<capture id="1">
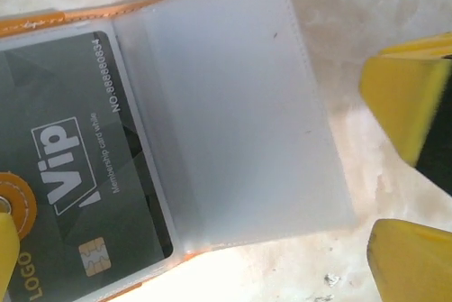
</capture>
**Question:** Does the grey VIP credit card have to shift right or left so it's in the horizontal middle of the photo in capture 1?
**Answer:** Right

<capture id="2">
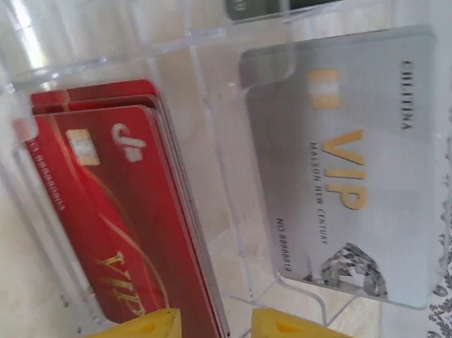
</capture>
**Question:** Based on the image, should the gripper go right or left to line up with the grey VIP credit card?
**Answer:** Right

